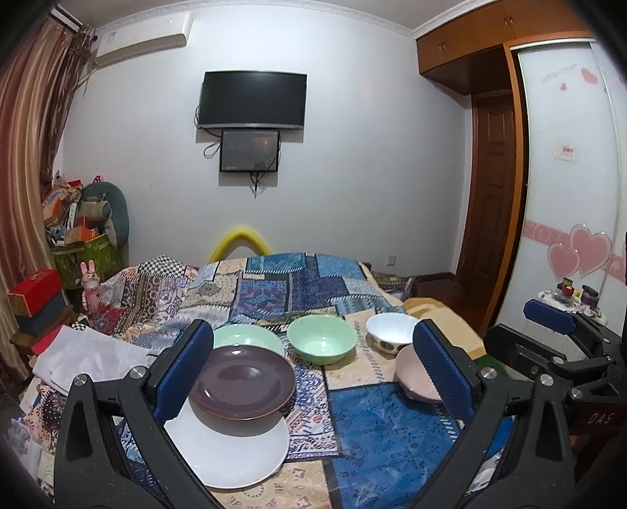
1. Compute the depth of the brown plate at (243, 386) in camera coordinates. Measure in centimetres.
The brown plate at (243, 386) has a depth from the camera of 37.0 centimetres.
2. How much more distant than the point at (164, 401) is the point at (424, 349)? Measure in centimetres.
Behind the point at (164, 401), at a greater camera distance, sits the point at (424, 349), by 3.8 centimetres.
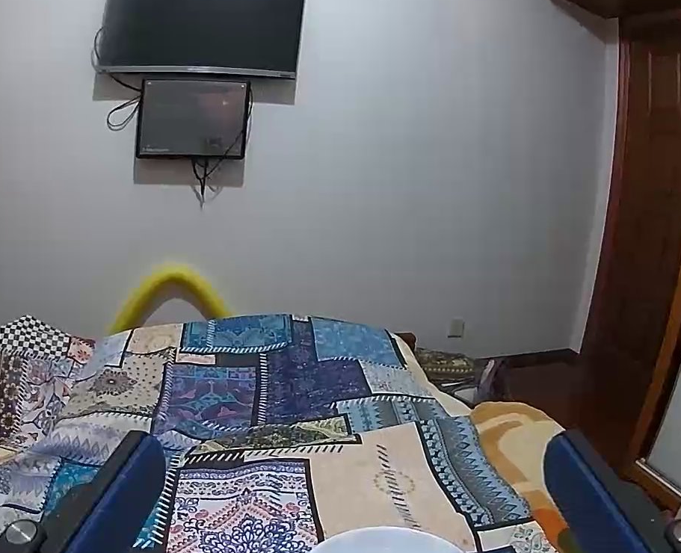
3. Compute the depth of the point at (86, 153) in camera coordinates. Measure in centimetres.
The point at (86, 153) has a depth from the camera of 147.1 centimetres.
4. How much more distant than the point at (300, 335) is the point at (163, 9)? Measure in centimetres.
Behind the point at (300, 335), at a greater camera distance, sits the point at (163, 9), by 32.6 centimetres.
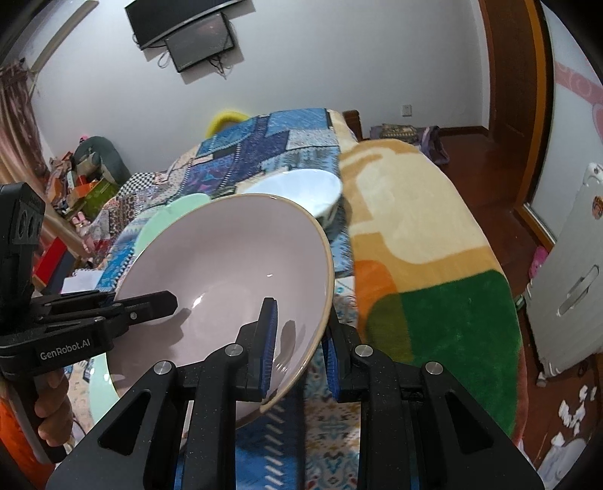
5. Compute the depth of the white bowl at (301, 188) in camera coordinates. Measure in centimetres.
The white bowl at (301, 188) has a depth from the camera of 32.7 centimetres.
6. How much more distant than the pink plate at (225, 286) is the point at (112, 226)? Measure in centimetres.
Behind the pink plate at (225, 286), at a greater camera distance, sits the point at (112, 226), by 70.1 centimetres.
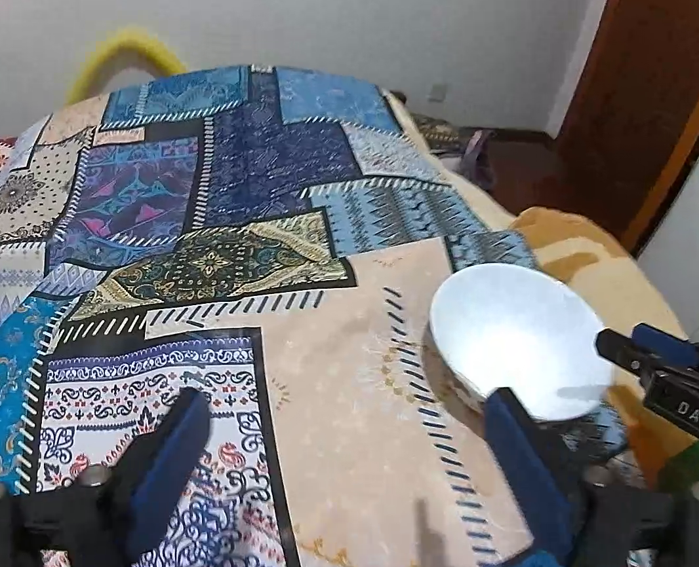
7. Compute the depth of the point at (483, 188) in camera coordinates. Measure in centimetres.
The point at (483, 188) has a depth from the camera of 154.0 centimetres.
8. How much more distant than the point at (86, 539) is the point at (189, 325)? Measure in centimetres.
Behind the point at (86, 539), at a greater camera distance, sits the point at (189, 325), by 21.6 centimetres.
